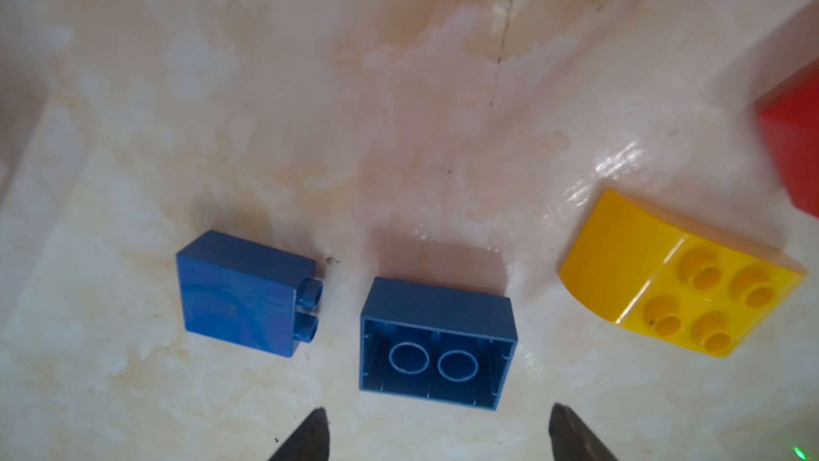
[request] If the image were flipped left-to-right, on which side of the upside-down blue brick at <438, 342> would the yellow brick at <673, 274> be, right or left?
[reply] left
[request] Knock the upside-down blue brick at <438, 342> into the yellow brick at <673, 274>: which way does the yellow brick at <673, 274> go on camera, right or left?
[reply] right
